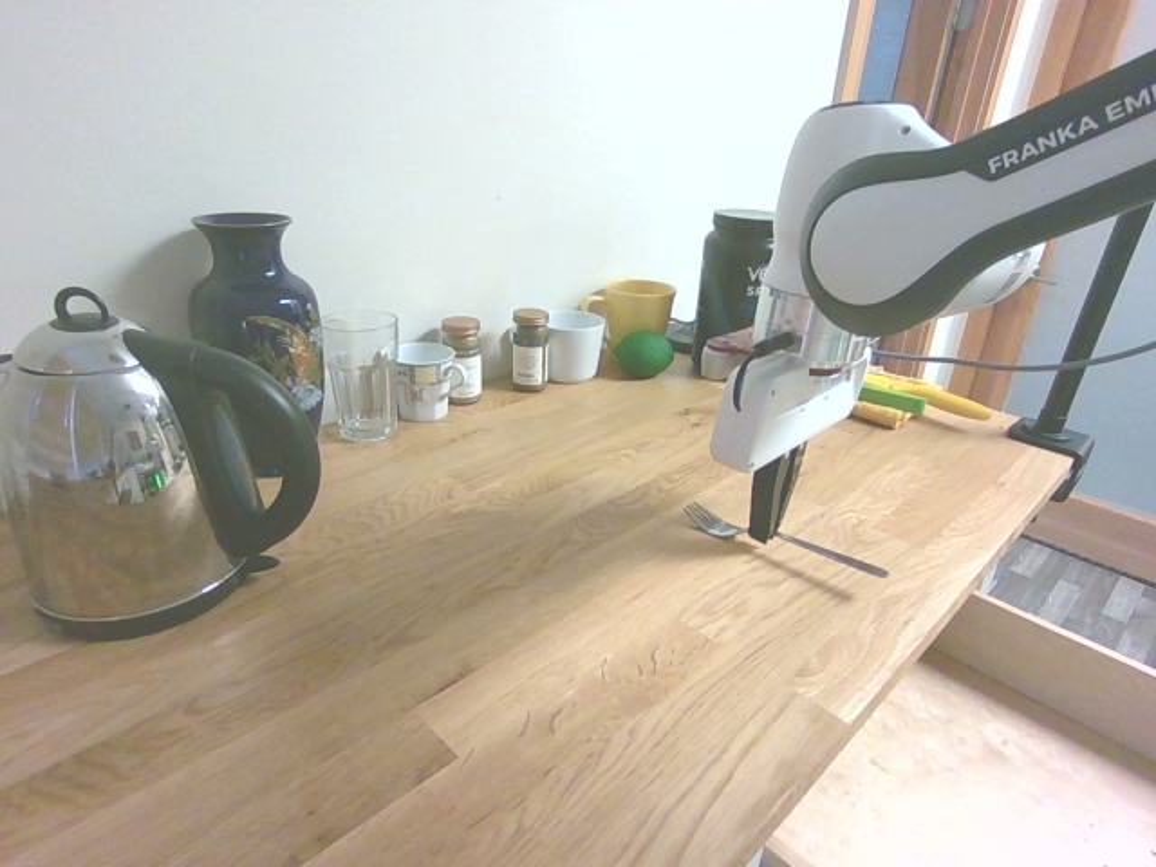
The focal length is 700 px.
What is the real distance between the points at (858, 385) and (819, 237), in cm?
26.3
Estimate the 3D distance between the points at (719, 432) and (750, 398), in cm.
3.6
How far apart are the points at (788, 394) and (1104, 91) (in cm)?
26.0
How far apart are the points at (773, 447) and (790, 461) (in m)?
0.065
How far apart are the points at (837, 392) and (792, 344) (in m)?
0.103
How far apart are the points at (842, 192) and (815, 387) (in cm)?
20.5
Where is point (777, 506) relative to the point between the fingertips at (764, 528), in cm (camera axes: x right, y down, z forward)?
0.4, -2.2, -2.6
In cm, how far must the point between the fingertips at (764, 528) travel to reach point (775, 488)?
5.3
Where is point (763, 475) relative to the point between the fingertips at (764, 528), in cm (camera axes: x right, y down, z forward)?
-1.0, -4.9, -3.2
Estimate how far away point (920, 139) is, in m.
0.459
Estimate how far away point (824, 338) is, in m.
0.518
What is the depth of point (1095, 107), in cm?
31.7
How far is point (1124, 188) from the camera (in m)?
0.317
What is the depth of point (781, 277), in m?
0.523
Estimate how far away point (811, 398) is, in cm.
56.3
